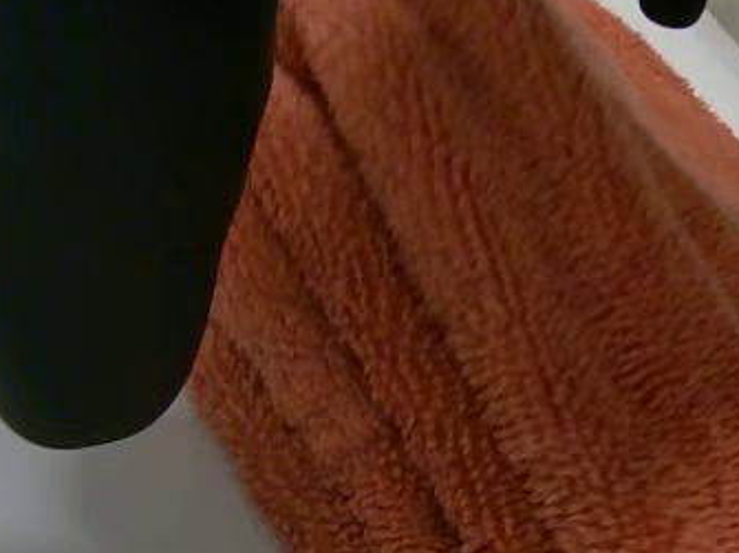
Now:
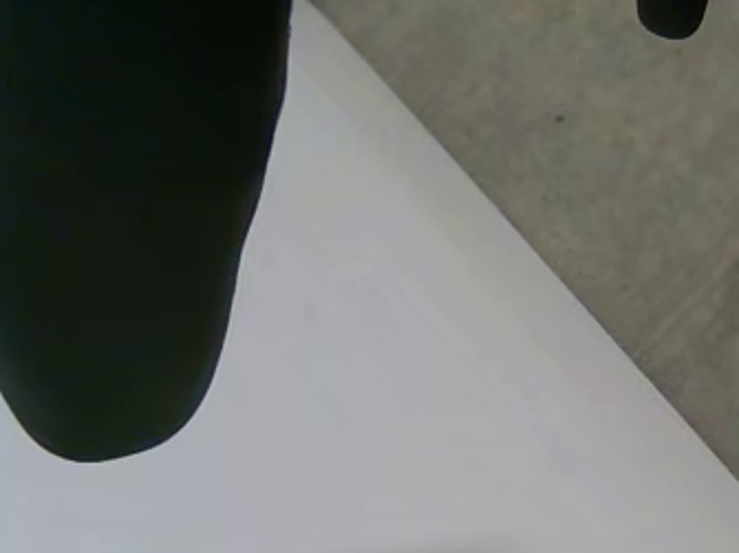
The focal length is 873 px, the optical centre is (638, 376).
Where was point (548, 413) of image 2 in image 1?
out of view
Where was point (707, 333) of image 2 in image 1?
out of view
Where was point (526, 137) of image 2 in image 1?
out of view
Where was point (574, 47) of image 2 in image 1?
out of view
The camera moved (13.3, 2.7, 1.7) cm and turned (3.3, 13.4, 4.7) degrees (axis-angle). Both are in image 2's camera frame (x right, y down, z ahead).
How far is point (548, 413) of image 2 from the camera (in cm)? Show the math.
Match in image 1: out of view, so can't triangulate
Estimated depth ≈ 48.3 cm
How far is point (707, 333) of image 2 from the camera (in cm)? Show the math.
Match in image 1: out of view, so can't triangulate
Estimated depth ≈ 70.6 cm
